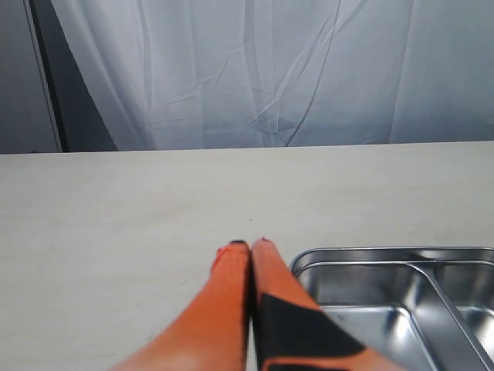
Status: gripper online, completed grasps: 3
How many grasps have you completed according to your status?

I have completed 3 grasps.

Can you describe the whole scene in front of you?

I'm looking across a pale tabletop with a dark-rimmed metal container, split into sections, at the lower right. My orange and black gripper fingers reach in from the bottom of the view. Behind the table hangs a wrinkled, pale grey-blue sheet, with a darker area at the far left.

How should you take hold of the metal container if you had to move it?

Grip its rim and keep it level.

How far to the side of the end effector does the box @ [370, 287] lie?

11.5 centimetres to the right

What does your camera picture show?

It shows my orange and black gripper over a light table, with a divided metal container at the right and a pale sheet hanging behind.

